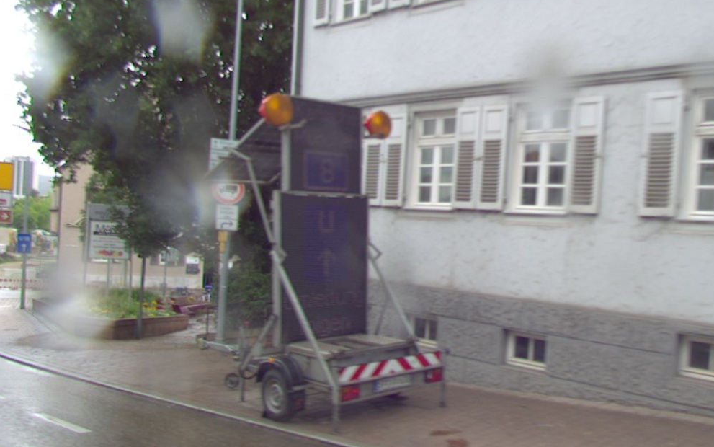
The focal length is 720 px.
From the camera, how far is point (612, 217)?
26.5 ft

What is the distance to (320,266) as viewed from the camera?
8.49 meters

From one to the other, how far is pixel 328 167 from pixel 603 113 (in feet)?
10.8

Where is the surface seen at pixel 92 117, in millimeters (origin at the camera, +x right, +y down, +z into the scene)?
(-5711, -2242, 17120)

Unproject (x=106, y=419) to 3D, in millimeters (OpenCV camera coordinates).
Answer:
(-5606, 4348, 17287)

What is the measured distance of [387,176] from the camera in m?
11.0

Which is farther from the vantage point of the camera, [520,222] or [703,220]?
[520,222]

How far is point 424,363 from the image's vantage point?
26.1 feet

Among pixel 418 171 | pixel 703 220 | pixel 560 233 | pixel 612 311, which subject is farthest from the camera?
pixel 418 171

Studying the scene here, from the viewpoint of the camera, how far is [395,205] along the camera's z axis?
10.9 m

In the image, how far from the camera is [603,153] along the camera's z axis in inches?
321

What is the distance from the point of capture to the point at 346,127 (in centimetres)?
867

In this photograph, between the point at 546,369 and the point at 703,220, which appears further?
the point at 546,369

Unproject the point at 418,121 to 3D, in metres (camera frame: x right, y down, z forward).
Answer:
(0.94, -1.47, 10.73)

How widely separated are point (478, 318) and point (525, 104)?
2829mm

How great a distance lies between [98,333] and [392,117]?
12.3m

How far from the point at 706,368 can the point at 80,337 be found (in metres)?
15.5

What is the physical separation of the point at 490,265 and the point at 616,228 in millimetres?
1938

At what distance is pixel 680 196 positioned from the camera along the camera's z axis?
743cm

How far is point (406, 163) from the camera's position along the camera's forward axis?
35.2ft

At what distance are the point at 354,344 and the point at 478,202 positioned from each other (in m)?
2.58

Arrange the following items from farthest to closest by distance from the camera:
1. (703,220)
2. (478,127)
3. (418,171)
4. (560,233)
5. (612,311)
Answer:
(418,171) → (478,127) → (560,233) → (612,311) → (703,220)

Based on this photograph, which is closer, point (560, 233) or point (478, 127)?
point (560, 233)
